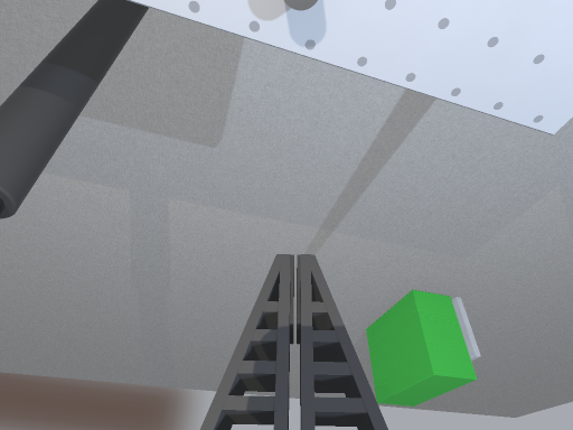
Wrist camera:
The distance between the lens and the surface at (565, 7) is 309 mm.
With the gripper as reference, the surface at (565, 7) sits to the right.
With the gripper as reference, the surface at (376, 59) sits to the right.
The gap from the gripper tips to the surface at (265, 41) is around 277 mm.
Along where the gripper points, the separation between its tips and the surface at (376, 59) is 272 mm.
